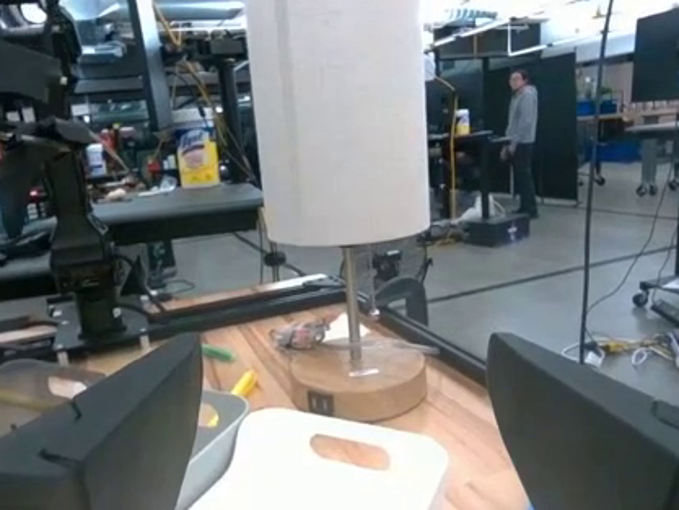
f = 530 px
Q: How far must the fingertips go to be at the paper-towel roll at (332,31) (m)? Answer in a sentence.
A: The fingertips are 0.34 m from the paper-towel roll at (332,31).
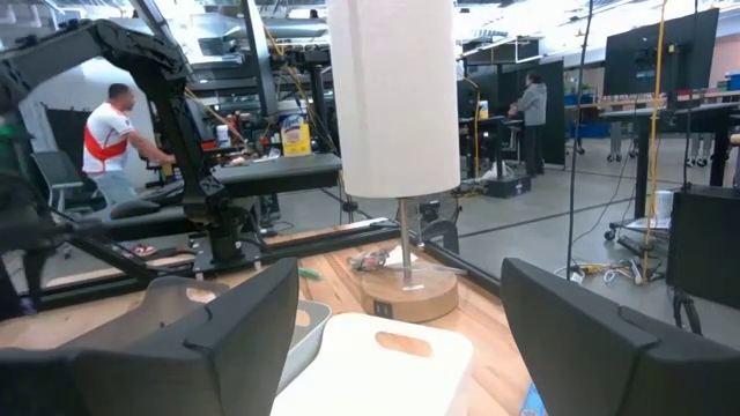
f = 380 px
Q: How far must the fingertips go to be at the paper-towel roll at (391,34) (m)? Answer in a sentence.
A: The fingertips are 0.34 m from the paper-towel roll at (391,34).
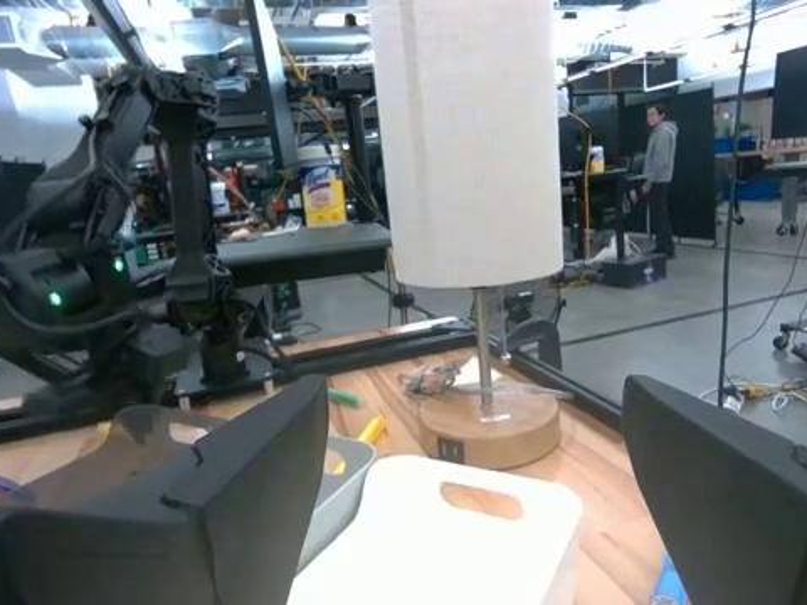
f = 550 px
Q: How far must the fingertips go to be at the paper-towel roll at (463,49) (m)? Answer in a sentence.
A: The fingertips are 0.34 m from the paper-towel roll at (463,49).
